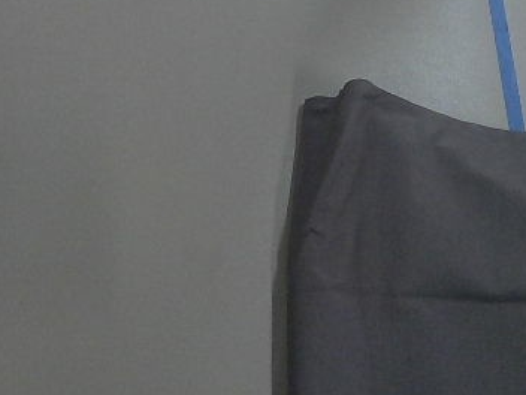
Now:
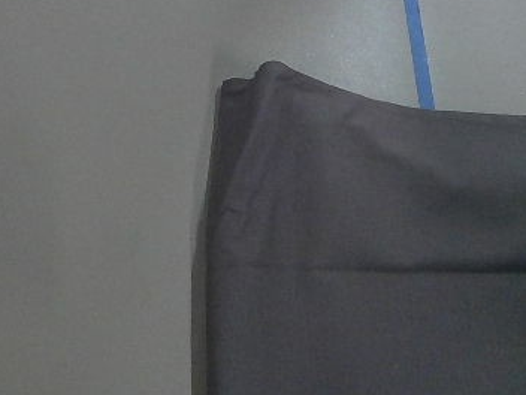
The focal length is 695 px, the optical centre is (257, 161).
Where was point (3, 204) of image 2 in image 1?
[87, 220]
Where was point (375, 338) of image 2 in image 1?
[463, 370]
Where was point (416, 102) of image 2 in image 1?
[505, 123]
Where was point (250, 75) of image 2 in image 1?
[334, 93]
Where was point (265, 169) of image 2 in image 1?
[348, 190]
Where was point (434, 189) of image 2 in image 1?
[524, 214]
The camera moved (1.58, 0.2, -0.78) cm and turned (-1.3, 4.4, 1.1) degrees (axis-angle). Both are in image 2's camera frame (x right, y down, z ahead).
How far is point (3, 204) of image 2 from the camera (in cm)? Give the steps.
Match in image 1: (87, 220)
Lens distortion: small
Corrected for the turn = (87, 220) rotated by (1.3, -4.4, -1.1) degrees = (31, 209)
Disparity in x = 31 - 3 = 28 px
Pixels from centre = 31 - 257 = -226 px
Depth = (focal length * move right - pixels from centre * move ahead) / disparity = (695 * 1.58 - (-226) * (-0.78)) / 28 = (1098.1 - 176.28) / 28 = 921.82 / 28 = 32.9 cm
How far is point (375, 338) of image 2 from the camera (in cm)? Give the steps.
Match in image 1: (463, 370)
Lens distortion: small
Corrected for the turn = (463, 370) rotated by (1.3, -4.4, -1.1) degrees = (409, 346)
Disparity in x = 409 - 375 = 34 px
Pixels from centre = 409 - 257 = 152 px
Depth = (focal length * move right - pixels from centre * move ahead) / disparity = (695 * 1.58 - 152 * (-0.78)) / 34 = (1098.1 - (-118.56)) / 34 = 1216.66 / 34 = 35.8 cm
